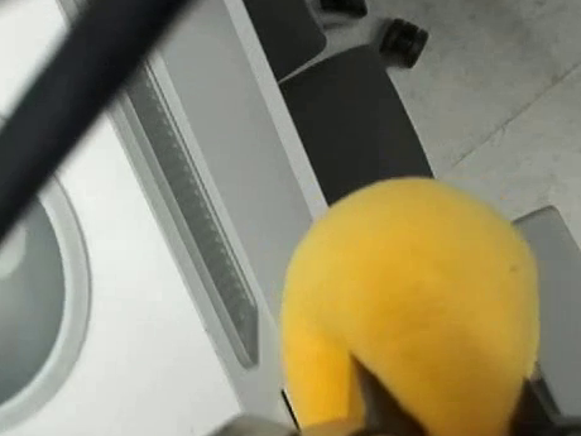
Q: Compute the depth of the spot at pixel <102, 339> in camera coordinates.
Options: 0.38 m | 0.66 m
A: 0.38 m
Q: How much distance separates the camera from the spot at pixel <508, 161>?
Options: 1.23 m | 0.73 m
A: 1.23 m
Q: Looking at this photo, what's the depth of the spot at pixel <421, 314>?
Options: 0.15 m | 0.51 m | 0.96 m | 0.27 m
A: 0.15 m
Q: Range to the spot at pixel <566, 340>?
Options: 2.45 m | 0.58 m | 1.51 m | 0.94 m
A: 0.58 m
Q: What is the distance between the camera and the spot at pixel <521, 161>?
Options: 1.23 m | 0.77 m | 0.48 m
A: 1.23 m
